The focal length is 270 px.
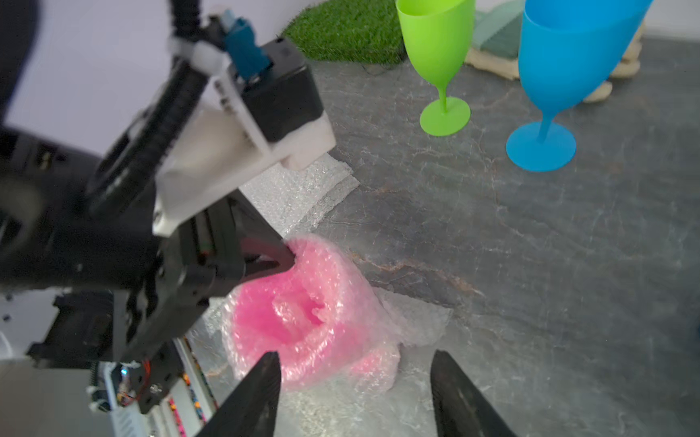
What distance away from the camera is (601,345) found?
0.24 m

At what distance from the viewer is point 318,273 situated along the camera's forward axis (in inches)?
7.54

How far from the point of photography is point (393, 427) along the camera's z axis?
26.9 cm

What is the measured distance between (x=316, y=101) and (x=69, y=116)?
2.005 ft

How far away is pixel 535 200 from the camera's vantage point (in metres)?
0.31

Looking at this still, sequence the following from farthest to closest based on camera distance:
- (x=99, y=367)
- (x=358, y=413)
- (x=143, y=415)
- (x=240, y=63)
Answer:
(x=99, y=367), (x=143, y=415), (x=358, y=413), (x=240, y=63)

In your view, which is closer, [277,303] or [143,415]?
[277,303]

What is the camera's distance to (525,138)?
1.147 ft

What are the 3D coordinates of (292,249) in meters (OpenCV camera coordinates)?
(-0.042, 0.021, 0.199)

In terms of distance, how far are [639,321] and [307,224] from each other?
37.3 centimetres

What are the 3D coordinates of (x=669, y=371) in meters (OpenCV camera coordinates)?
(0.261, 0.117, 0.219)

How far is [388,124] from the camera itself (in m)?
0.45

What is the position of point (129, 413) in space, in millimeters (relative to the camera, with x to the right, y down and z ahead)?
(-304, 252, 381)

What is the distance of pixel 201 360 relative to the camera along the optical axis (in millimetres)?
378

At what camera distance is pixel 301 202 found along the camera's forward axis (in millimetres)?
425

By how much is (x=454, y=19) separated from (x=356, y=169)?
0.718 ft

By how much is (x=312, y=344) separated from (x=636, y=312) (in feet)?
0.95

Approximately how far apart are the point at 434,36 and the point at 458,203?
7.12 inches

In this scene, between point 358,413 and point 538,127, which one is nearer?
point 358,413

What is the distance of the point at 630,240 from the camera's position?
10.47 inches

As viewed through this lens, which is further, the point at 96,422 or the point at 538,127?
the point at 96,422

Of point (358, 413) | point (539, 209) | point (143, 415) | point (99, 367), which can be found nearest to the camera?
point (358, 413)

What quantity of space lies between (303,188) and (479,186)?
0.26 m
